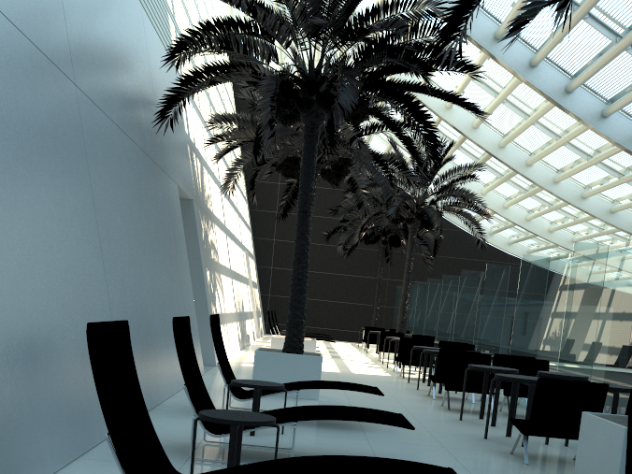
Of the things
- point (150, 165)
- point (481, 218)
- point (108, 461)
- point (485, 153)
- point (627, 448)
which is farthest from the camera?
point (481, 218)

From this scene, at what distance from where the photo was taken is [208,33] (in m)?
12.6

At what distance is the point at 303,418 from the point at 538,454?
3.30 m

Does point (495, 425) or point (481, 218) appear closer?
point (495, 425)

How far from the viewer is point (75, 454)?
6073mm

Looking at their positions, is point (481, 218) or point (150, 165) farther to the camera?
point (481, 218)

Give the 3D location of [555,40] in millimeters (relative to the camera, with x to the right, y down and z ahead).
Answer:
(4699, -3745, 17117)

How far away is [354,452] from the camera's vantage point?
7.59 m

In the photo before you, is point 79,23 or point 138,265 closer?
point 79,23

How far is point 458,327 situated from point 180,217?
8.82 meters

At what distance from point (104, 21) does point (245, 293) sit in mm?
17766

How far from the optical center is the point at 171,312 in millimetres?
11693

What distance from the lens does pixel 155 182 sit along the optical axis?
39.8 feet

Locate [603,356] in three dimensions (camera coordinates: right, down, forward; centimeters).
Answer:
(408, 167, 1146)

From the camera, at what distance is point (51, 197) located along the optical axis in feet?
22.1

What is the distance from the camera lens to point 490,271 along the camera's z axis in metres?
17.6

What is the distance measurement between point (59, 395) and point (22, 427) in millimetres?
862

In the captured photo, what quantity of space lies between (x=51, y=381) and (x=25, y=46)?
2.67 meters

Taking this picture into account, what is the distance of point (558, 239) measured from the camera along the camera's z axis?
3078 centimetres

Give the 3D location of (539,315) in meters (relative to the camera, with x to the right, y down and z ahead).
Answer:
(4.04, 1.40, 14.73)

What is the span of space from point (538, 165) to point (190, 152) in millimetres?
11840

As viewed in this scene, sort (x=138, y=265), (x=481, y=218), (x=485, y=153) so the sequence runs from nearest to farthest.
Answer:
(x=138, y=265) → (x=485, y=153) → (x=481, y=218)

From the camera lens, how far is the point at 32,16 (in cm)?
714
